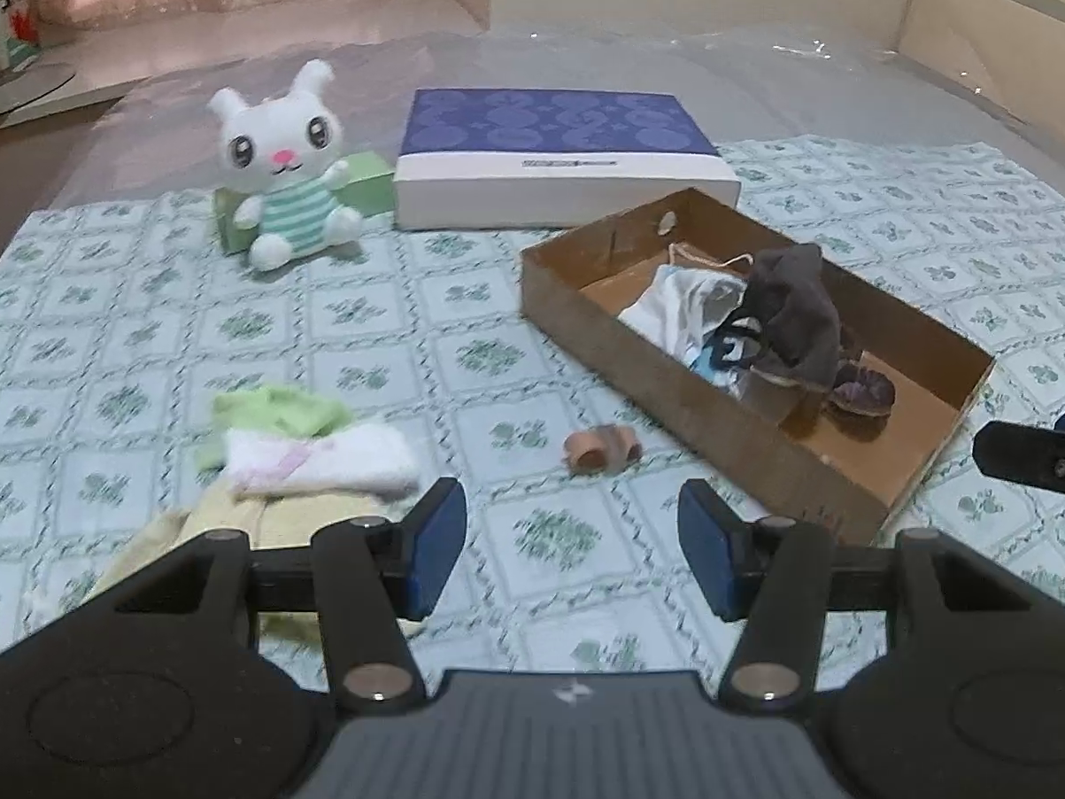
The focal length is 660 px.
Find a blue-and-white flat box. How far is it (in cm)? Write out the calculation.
Position in the image: (559, 154)
Edge pixels: (397, 159), (722, 159)
Size in the image = 722 - 397 = 325 px
Real size: about 35.1 cm
Distance from the camera = focal length * real size / size in the image = 660 * 35.1 / 325 = 71.3 cm
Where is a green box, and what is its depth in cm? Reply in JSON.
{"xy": [365, 181], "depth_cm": 65.4}
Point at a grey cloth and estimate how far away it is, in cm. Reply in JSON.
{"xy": [798, 310], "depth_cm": 44.4}
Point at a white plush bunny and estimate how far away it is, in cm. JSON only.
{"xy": [286, 168], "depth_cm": 54.9}
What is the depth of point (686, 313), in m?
0.497
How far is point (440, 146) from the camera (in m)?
0.681
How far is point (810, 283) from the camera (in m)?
0.456
